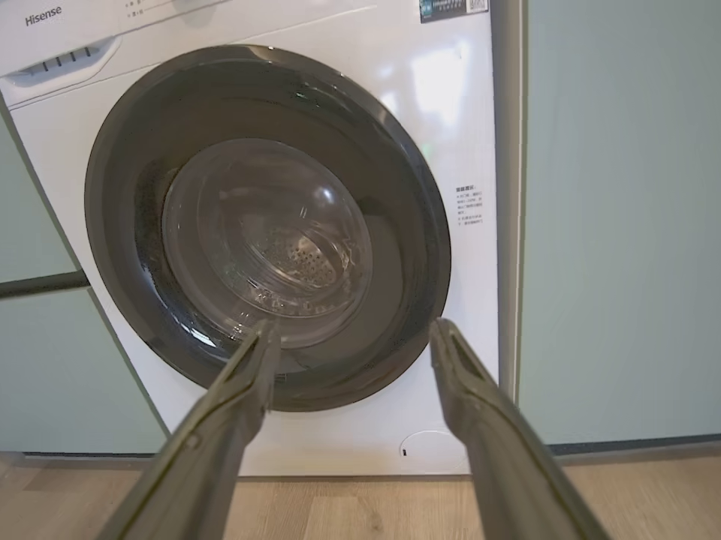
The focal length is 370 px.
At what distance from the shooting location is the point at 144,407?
687 millimetres

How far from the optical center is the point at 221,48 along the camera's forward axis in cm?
40.1

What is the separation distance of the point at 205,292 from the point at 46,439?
23.55 inches

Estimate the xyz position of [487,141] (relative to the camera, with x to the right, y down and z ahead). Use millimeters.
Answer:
(147, -150, 433)

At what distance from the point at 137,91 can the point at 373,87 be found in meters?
0.272

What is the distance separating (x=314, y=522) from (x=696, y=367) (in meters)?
0.660

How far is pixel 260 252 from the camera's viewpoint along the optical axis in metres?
0.535

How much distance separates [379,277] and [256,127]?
240 mm

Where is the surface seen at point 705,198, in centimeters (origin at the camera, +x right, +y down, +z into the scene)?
(42.2, -8.8, 44.8)

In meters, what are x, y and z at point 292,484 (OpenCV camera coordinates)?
(-0.134, 0.420, 0.721)

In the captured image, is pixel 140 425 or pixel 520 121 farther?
pixel 140 425

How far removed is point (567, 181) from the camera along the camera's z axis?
452mm

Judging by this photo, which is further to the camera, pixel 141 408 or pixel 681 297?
pixel 141 408

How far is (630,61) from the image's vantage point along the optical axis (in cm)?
39.7

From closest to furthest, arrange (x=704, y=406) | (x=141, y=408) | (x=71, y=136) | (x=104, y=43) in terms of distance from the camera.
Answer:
1. (x=104, y=43)
2. (x=71, y=136)
3. (x=704, y=406)
4. (x=141, y=408)

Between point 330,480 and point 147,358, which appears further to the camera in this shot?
point 330,480

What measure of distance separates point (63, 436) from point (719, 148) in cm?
121.3

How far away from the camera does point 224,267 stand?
55.2cm

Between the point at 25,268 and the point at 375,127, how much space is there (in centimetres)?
60.7

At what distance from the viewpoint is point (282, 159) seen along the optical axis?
46.2 cm

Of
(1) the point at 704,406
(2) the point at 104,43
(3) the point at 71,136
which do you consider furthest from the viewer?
(1) the point at 704,406

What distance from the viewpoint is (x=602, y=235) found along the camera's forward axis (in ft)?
1.559

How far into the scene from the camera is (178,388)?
0.640m
